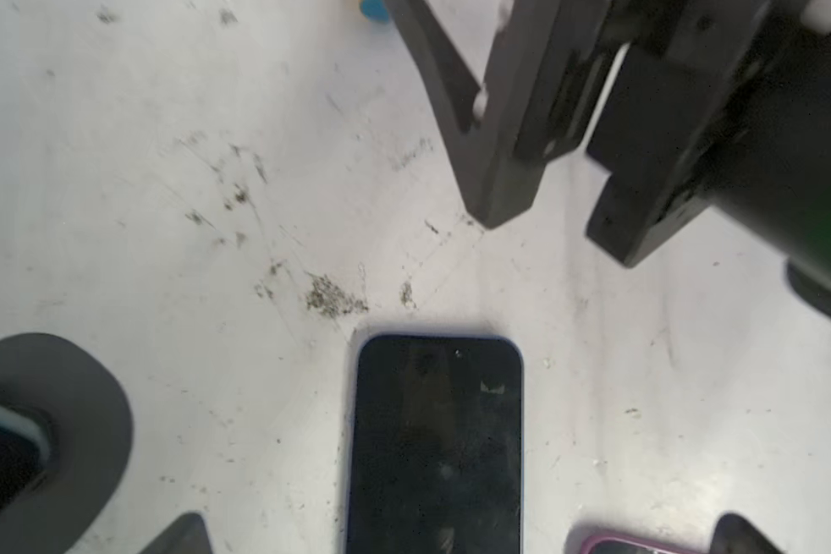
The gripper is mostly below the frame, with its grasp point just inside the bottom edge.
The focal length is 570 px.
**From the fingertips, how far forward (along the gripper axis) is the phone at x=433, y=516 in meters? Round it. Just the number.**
0.10

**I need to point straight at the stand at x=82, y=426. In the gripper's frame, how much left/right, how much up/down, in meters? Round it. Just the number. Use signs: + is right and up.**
(-0.16, -0.09)

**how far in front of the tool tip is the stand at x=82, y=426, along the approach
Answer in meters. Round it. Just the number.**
0.11

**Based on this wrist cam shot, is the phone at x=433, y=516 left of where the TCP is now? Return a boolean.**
True

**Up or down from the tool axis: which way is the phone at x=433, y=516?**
down

